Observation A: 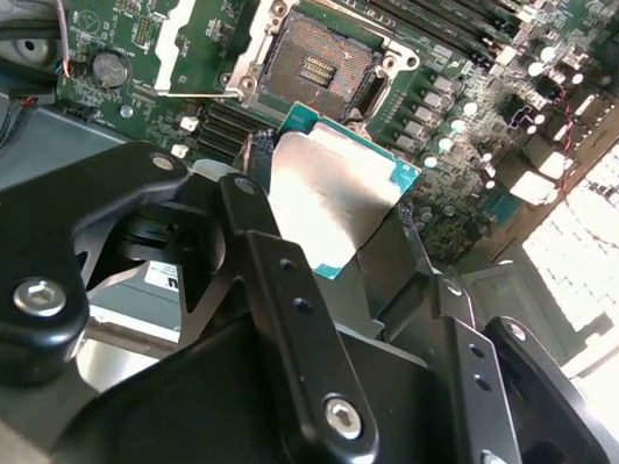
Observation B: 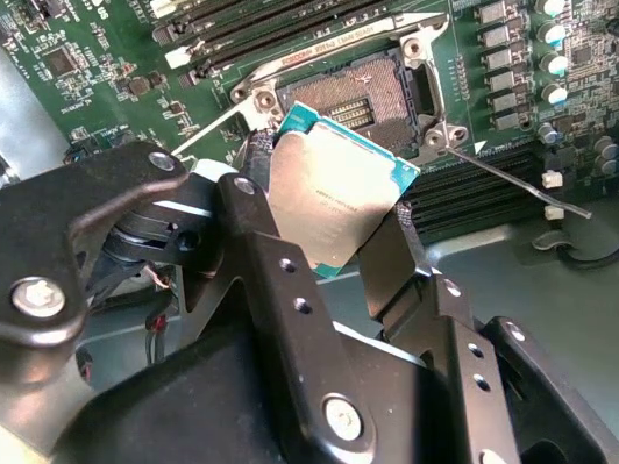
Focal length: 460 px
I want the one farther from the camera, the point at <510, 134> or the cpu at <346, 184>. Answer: the point at <510, 134>
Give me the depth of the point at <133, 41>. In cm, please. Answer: 20.3 cm
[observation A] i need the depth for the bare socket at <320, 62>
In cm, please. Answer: 26.7 cm
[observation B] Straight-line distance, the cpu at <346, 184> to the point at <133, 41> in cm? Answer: 13.0 cm
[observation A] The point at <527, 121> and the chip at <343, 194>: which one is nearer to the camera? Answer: the chip at <343, 194>
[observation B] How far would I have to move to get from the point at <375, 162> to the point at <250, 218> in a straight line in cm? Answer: 5.9 cm
